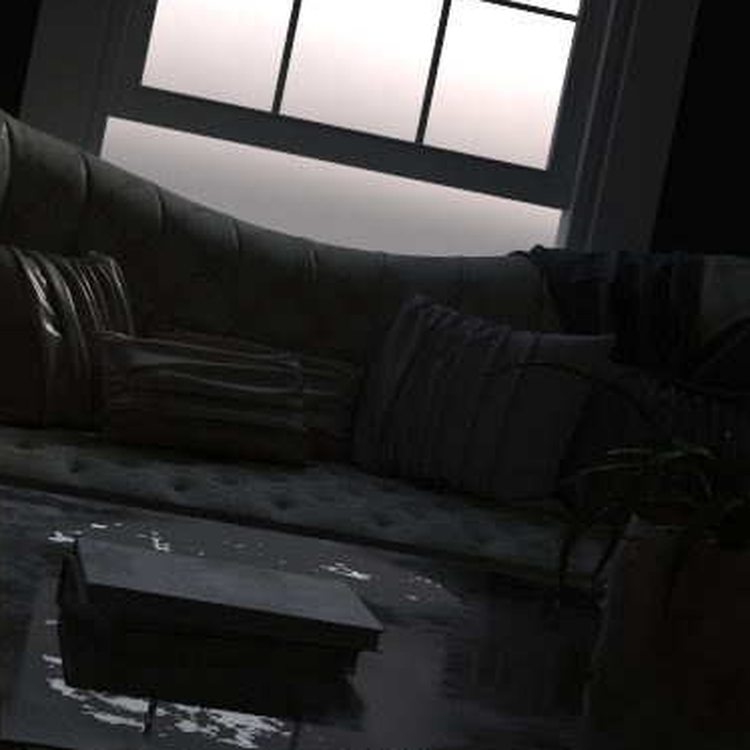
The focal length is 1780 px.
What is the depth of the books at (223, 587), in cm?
186.9
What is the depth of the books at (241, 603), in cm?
193.5
